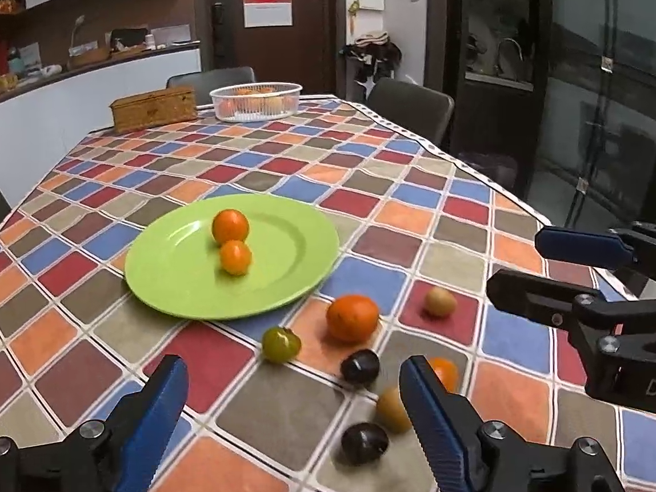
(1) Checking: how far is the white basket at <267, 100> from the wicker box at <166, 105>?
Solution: Approx. 12.2in
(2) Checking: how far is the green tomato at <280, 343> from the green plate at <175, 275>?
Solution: Approx. 5.8in
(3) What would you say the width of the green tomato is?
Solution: Approx. 1.1in
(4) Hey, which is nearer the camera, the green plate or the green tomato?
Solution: The green tomato
